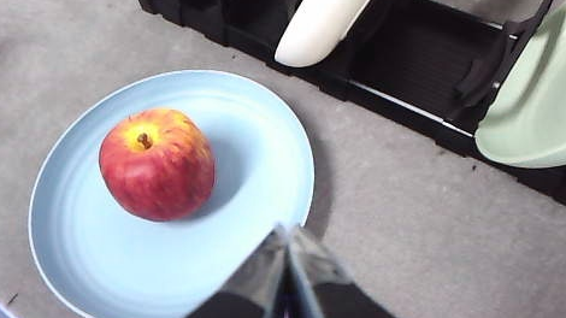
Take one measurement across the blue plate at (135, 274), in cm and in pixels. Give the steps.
Actual size ~ 20.2 cm
Opposite edges: (47, 284), (280, 99)
Apparent size = sqrt((280 - 47)**2 + (284 - 99)**2) = 298 px
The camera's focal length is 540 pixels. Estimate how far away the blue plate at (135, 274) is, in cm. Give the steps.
Distance = focal length * actual size / apparent size = 540 * 20.2 / 298 = 36.6 cm
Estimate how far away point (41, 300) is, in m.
0.36
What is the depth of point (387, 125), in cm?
41.1
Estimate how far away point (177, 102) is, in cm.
43.4
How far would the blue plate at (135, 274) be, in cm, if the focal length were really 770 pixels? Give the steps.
Distance = focal length * actual size / apparent size = 770 * 20.2 / 298 = 52.2 cm
